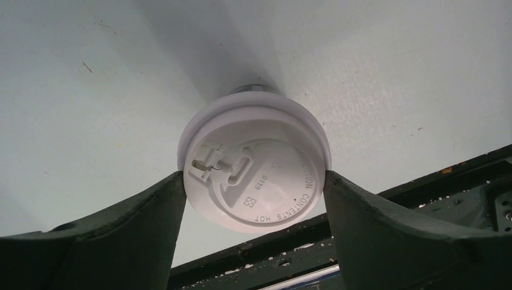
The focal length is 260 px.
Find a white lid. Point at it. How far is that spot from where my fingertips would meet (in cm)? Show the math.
Where the fingertips would meet: at (254, 177), depth: about 14.9 cm
White lid: at (255, 154), depth: about 13.9 cm
Ahead = object depth - fingertip depth = 13.9 - 14.9 = -1.0 cm
Right of the fingertips: about 0.0 cm
Down from the fingertips: about -1.3 cm
Total distance = sqrt(ahead^2 + right^2 + down^2) = sqrt((-1.0)^2 + 0.0^2 + (-1.3)^2) = 1.6 cm
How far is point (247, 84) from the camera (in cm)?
22.4
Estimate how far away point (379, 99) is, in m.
0.229
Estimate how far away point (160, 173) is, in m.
0.264
